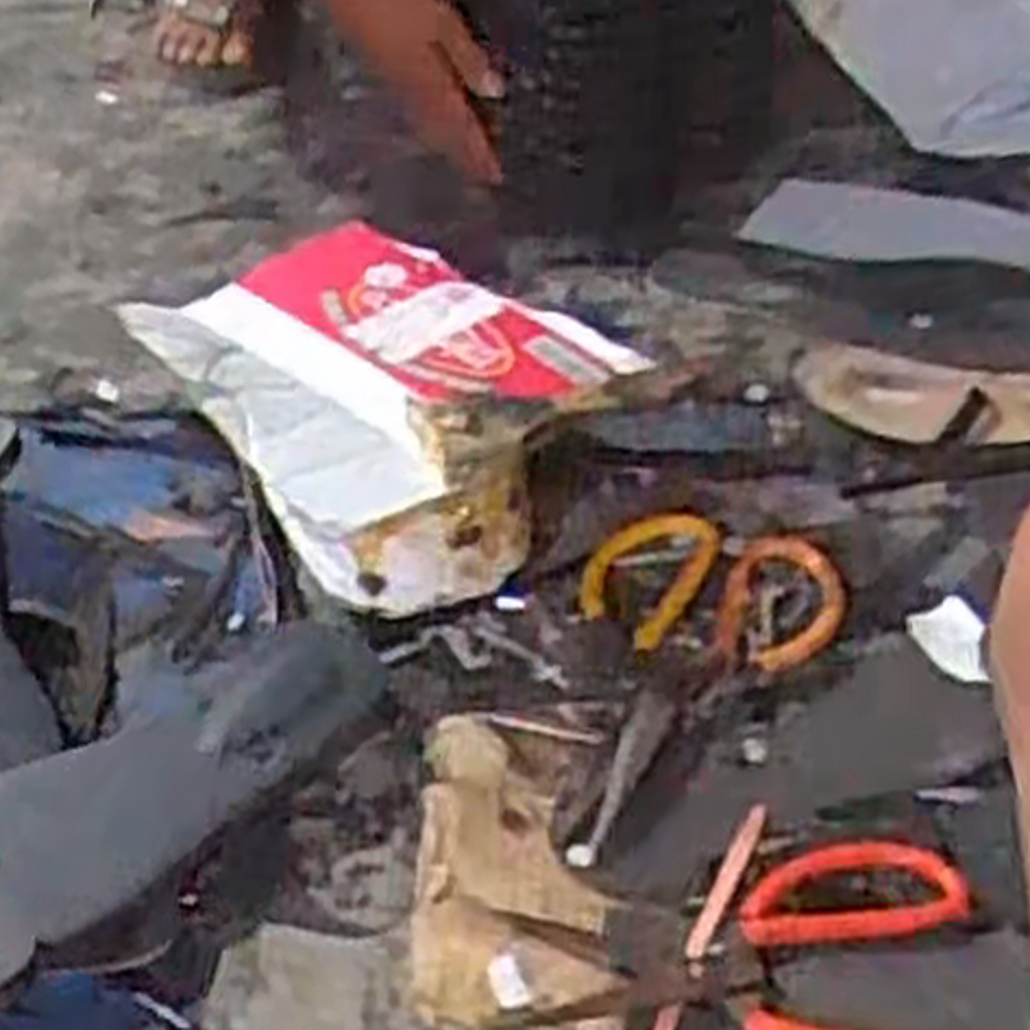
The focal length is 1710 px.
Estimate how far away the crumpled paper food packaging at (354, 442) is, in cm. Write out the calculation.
Endpoints: (120, 304), (516, 572)
Physical size ~ 25.9 cm
Apparent size = sqrt((516 - 120)**2 + (572 - 304)**2) = 478 px
Distance = focal length * physical size / apparent size = 1710 * 25.9 / 478 = 92.7 cm
